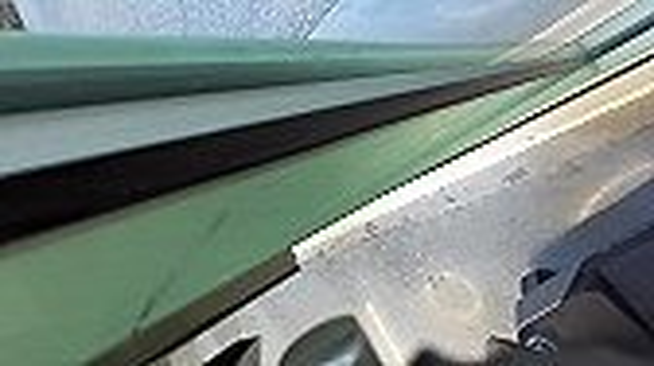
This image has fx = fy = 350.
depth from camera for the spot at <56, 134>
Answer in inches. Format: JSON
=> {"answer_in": 4.4}
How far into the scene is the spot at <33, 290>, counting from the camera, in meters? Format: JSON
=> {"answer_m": 0.109}
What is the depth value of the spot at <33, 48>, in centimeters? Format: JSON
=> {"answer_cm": 12.0}
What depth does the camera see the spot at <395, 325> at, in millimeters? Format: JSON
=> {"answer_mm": 1360}
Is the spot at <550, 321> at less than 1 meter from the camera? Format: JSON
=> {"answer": true}
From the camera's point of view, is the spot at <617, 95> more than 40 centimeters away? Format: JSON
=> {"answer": true}
